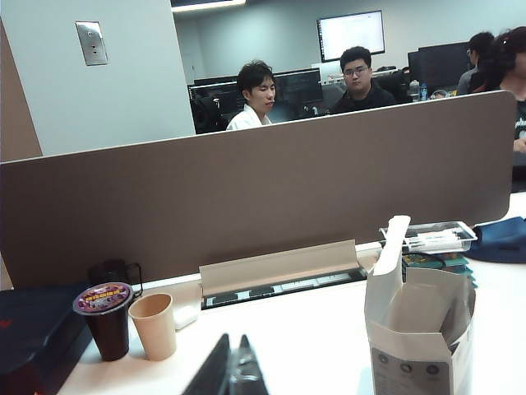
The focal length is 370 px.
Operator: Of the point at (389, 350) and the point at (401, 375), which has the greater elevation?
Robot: the point at (389, 350)
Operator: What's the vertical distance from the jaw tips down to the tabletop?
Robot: approx. 36.1 cm
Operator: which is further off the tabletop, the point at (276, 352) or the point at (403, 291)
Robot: the point at (403, 291)
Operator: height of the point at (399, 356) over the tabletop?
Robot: approx. 15.2 cm
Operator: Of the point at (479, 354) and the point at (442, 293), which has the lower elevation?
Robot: the point at (479, 354)
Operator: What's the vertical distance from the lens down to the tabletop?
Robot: approx. 42.3 cm
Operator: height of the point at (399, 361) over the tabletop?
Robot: approx. 14.6 cm
